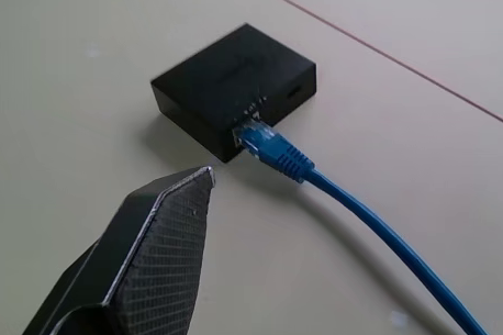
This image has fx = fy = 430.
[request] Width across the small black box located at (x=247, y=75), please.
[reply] about 6 centimeters
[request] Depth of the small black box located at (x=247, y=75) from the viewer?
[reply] about 18 centimeters
